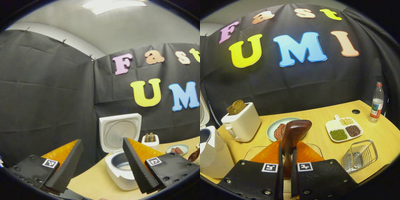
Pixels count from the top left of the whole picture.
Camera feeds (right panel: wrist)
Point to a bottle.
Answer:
(376,104)

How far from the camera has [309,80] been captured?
63.1cm

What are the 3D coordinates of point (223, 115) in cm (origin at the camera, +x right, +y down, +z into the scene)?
(-88.6, 21.1, 73.8)

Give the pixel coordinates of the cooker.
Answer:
(202, 152)

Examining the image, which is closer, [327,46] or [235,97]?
[327,46]

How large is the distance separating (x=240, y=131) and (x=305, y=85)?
1.760 feet

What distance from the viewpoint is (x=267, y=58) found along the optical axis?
573mm

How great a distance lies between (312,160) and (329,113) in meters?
0.511

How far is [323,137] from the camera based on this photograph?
1.175ft

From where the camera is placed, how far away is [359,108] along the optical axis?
530 millimetres

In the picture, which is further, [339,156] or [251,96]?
[251,96]

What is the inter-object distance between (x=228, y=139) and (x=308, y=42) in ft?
3.114

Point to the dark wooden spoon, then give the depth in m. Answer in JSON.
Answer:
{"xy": [295, 132], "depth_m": 0.084}

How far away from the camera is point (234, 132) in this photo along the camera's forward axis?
0.318m

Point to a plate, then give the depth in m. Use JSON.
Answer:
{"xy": [274, 126], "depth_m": 0.480}

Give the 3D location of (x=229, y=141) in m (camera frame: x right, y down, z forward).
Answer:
(-0.409, 0.288, 0.355)

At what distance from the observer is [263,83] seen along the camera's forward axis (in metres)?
0.642

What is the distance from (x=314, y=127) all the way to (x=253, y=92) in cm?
56.2

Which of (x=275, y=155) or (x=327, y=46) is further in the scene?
(x=327, y=46)

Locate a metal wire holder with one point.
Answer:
(360, 155)

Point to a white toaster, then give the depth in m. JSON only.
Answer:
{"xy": [242, 123], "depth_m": 0.346}

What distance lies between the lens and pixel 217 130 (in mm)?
461

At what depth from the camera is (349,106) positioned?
58.8cm
